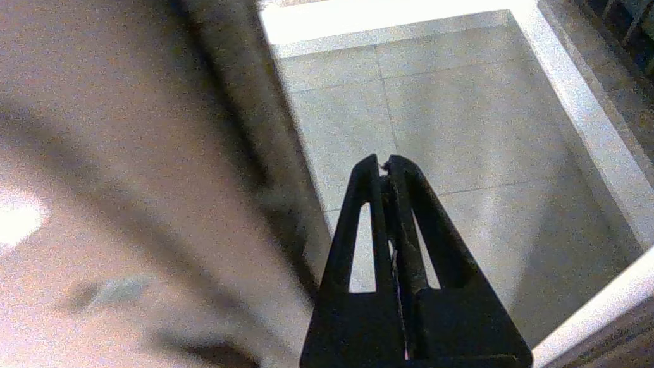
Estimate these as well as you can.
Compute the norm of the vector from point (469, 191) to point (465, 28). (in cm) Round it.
My estimate is 74 centimeters.

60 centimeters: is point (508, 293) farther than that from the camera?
yes

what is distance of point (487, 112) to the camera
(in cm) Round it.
I'd say 144 centimeters.

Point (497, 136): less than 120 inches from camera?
yes

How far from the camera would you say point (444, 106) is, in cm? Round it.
It's 151 centimeters away.

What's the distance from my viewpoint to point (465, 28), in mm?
Depth: 1657 millimeters.

